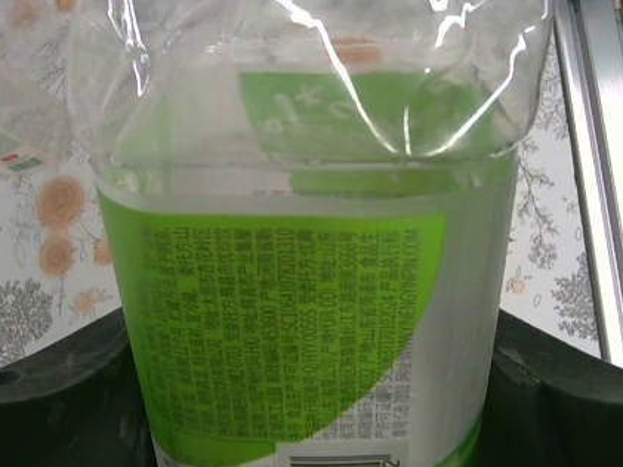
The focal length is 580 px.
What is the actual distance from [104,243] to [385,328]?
39.4 cm

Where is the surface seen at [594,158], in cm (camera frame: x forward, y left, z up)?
(38.0, -18.7, 5.0)

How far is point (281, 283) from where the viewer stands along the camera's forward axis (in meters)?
0.065

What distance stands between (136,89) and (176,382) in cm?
3.7

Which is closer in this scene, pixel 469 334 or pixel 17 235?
pixel 469 334

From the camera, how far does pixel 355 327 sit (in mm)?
67

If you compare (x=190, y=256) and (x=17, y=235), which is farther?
(x=17, y=235)

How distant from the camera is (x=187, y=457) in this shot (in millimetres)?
81

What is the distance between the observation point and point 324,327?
2.65 inches

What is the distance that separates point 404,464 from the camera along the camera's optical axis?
76 mm

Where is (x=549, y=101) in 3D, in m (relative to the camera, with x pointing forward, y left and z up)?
(0.391, -0.163, 0.091)

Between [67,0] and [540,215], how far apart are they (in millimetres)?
413

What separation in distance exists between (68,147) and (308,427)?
1.412 ft

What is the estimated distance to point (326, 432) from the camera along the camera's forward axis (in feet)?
0.242

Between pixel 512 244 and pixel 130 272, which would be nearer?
pixel 130 272

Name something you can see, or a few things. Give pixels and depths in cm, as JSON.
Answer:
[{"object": "white-and-green label", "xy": [289, 288], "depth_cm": 6.5}]

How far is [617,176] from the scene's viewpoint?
1.233 ft

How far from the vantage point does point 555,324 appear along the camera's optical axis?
1.199 ft
